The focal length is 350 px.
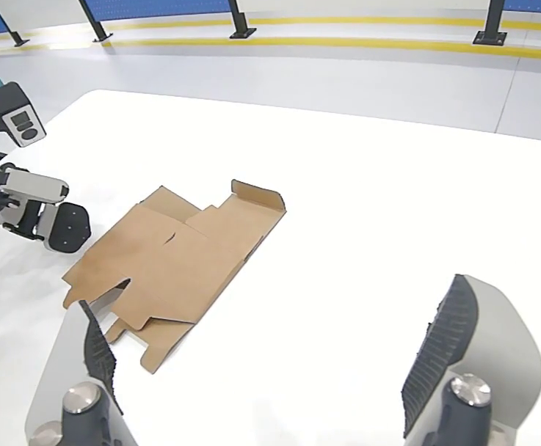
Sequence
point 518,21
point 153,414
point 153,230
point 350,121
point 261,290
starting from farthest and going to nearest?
point 518,21
point 350,121
point 153,230
point 261,290
point 153,414

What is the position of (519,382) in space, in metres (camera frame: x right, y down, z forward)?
(0.054, 0.035, 0.071)

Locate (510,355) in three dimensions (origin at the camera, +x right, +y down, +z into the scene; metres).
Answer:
(0.053, 0.029, 0.073)

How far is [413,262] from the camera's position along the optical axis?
31.8 centimetres

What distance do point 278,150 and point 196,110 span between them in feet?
0.682

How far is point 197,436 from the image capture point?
260 mm

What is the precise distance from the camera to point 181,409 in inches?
10.92

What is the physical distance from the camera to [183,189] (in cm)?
47.9

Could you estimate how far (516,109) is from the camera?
138.3cm

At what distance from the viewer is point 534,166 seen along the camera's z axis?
36.0 centimetres

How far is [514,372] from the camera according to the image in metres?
0.072

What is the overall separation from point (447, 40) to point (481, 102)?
48.4 centimetres

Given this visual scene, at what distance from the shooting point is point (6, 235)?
0.499 meters

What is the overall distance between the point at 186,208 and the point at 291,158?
0.147 m

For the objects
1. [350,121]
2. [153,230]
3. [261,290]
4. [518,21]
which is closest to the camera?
[261,290]

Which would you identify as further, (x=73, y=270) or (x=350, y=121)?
(x=350, y=121)

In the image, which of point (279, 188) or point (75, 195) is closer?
point (279, 188)

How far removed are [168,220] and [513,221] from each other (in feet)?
1.133

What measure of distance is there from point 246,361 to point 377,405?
0.112 meters

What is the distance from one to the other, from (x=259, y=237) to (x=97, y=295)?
0.560ft

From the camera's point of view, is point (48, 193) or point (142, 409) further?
point (48, 193)

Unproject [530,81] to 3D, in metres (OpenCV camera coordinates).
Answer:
(1.091, -0.596, 1.473)

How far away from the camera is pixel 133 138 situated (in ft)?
1.983
